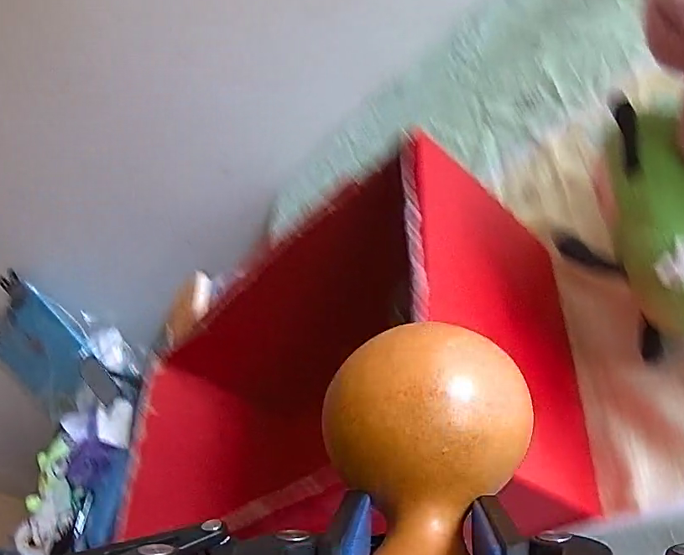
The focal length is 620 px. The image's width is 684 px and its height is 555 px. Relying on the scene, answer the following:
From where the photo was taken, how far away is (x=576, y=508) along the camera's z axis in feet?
0.84

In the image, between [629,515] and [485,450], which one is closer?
[485,450]

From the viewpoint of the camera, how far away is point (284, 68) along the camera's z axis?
2.497 feet

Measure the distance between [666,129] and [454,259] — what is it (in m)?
0.12

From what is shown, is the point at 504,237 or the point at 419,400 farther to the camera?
the point at 504,237

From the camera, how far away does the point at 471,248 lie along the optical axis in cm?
31.0

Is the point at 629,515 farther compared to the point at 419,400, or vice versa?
the point at 629,515

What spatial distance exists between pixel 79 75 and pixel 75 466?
64.3 cm

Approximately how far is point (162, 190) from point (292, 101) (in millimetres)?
246

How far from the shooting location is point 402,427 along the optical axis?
0.422ft

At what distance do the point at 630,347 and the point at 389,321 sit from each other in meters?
0.19

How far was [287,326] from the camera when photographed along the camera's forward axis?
465 millimetres

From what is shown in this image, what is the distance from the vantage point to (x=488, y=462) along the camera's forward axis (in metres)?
0.13

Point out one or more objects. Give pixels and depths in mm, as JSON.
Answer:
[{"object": "brown wooden gourd", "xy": [429, 399], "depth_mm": 129}]

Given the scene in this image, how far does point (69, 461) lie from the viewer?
3.298ft

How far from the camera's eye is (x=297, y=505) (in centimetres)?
25.5

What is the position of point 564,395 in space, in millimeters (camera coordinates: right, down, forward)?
(115, 60, 305)

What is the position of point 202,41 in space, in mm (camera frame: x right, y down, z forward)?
(-180, -299, 737)
